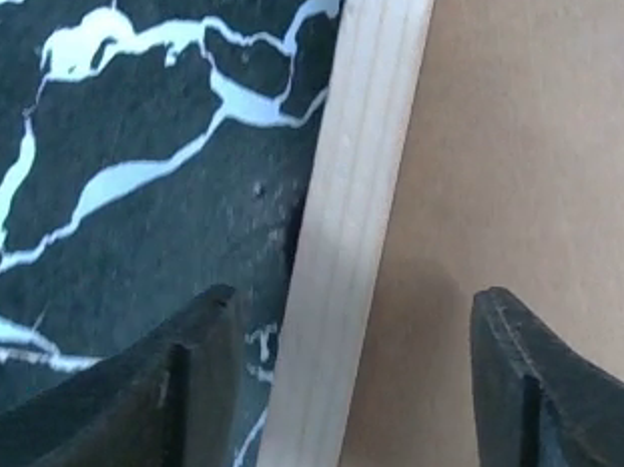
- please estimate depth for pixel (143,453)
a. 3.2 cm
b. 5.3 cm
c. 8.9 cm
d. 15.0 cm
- c
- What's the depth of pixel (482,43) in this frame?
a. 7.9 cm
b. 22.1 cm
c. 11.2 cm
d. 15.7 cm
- d
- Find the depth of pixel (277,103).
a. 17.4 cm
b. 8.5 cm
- a
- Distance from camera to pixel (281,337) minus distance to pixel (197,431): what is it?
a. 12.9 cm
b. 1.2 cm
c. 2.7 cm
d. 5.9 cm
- d
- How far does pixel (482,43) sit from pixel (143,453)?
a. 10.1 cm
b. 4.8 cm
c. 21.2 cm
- a
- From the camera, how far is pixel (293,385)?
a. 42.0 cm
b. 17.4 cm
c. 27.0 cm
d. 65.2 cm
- b
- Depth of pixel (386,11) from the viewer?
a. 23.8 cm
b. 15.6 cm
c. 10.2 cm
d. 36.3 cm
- b
